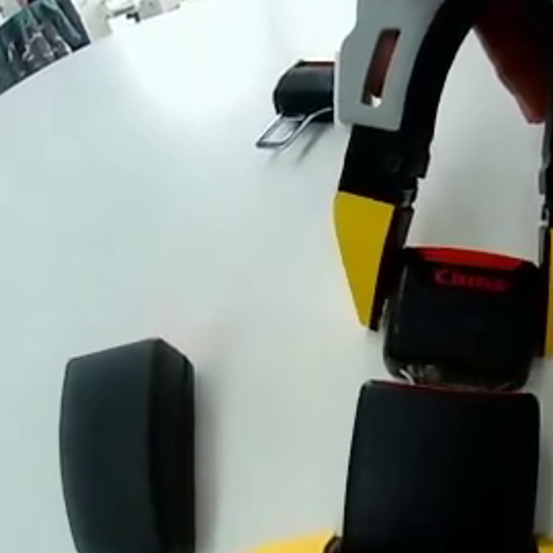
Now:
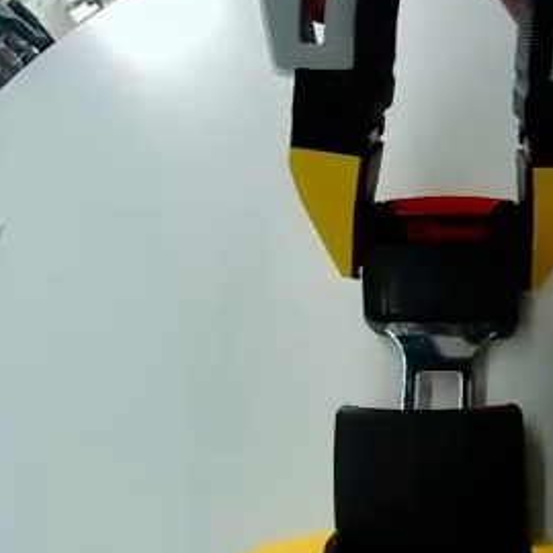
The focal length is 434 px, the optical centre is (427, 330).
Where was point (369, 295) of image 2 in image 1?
moved
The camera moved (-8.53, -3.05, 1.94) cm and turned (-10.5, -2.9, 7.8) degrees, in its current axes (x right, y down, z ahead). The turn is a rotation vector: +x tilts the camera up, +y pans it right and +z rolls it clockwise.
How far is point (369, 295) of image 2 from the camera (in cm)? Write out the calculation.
Same point in image 1: it moved, so can't triangulate
Estimated depth ~ 13.3 cm
